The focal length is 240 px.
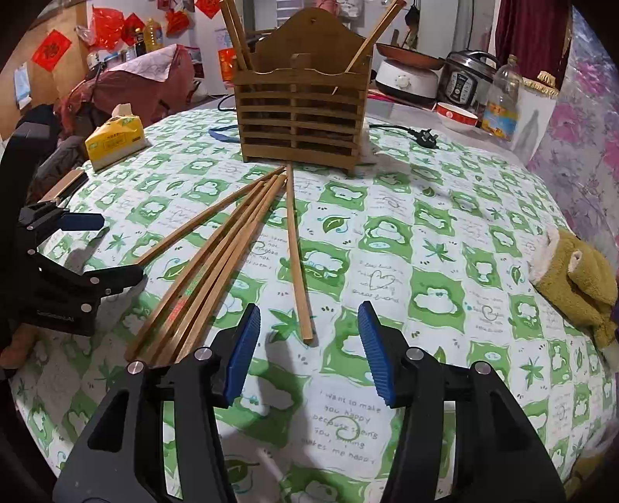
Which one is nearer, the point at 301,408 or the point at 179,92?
the point at 301,408

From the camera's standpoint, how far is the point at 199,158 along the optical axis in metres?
0.284

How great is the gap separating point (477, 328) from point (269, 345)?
14.0cm

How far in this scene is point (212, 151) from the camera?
0.298 m

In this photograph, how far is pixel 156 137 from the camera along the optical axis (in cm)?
37.0

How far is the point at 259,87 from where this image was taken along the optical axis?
0.209 meters

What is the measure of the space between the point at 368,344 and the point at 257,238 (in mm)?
122

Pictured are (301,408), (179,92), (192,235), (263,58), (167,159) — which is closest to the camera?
(301,408)

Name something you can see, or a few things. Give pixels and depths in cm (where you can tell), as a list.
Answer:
- stuffed toy (576, 275)
- bottle (501, 104)
- single chopstick (296, 251): 17.3 cm
- holder (301, 112): 22.1 cm

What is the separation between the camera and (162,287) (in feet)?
0.483

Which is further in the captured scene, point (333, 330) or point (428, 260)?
point (428, 260)

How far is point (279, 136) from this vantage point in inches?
9.73

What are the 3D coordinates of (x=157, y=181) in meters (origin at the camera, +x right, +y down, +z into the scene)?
(-0.191, -0.083, 0.246)

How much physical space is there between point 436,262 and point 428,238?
0.027m

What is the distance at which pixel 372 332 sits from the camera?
90 millimetres

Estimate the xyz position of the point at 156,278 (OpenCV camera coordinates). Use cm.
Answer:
(-11.6, 2.3, 15.2)

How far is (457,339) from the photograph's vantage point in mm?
124

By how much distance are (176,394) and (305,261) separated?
128 millimetres
